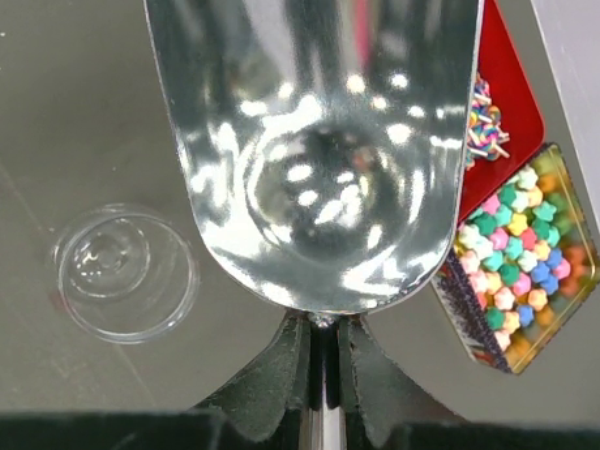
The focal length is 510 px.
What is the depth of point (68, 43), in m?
0.330
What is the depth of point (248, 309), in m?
0.405
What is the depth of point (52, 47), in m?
0.326
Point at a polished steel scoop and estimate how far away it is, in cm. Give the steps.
Position in the image: (313, 47)
Endpoints: (171, 120), (466, 120)
Size in the image = 466 - 171 = 295 px
Real size: about 6.3 cm
Depth = focal length * real size / size in the image = 510 * 6.3 / 295 = 10.9 cm
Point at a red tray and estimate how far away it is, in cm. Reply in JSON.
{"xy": [500, 64], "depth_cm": 47.4}
